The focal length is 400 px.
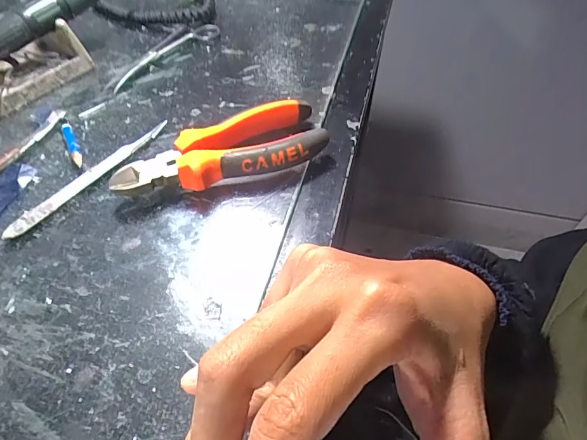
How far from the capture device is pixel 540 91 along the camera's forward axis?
2.861ft

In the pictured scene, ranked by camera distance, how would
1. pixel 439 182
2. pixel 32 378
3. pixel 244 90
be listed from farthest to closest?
pixel 439 182 → pixel 244 90 → pixel 32 378

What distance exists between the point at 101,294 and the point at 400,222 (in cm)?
97.8

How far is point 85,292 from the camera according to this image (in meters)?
0.24

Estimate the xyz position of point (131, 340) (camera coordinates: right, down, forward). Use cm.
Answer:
(-8.9, 6.6, 22.2)

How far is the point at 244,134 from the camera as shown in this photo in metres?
0.30

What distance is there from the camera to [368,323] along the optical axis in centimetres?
11.5

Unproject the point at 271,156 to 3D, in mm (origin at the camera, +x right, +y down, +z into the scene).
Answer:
(-15, -44, 277)

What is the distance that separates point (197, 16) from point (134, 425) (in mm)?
393

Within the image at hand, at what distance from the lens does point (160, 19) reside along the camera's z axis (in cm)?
41.5

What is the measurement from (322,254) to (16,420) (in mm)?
174

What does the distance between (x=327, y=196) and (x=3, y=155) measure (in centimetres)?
23.9

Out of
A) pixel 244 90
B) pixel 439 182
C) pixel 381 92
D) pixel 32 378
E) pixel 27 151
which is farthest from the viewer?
pixel 439 182

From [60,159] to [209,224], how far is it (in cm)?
13.5

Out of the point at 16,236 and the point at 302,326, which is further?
the point at 16,236

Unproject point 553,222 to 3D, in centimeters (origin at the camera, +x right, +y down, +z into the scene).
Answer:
(66.7, 0.7, 103.8)

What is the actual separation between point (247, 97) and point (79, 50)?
16.4 cm

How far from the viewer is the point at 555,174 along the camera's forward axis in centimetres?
98.7

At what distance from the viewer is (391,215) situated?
1103 millimetres

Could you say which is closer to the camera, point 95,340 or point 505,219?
point 95,340

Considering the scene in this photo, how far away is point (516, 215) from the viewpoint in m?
1.04

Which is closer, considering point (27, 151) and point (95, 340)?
point (95, 340)

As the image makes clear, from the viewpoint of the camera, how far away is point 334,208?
0.919 ft
